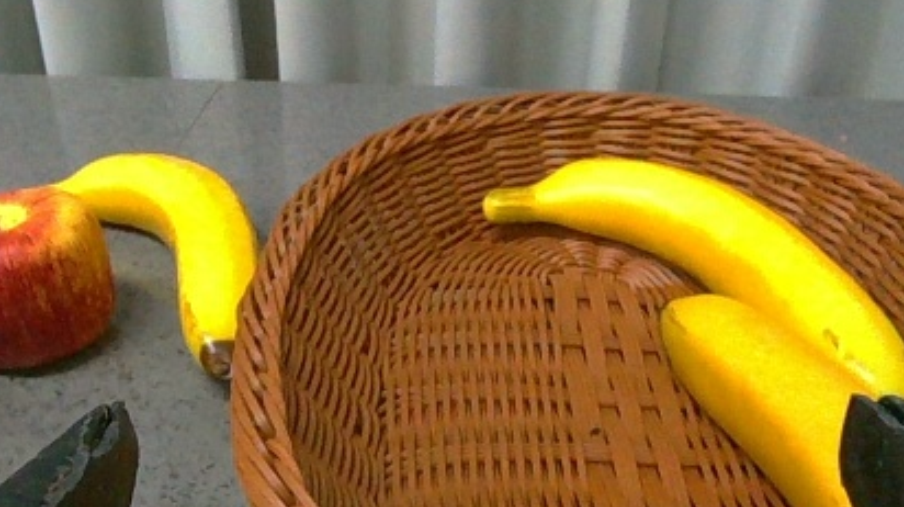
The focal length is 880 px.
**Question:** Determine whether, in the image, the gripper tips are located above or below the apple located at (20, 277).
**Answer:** Below.

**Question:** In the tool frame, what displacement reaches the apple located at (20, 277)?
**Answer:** Left: 14.9 cm; down: 11.1 cm; forward: 19.8 cm.

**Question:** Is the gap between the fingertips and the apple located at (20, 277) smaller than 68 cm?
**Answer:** Yes.

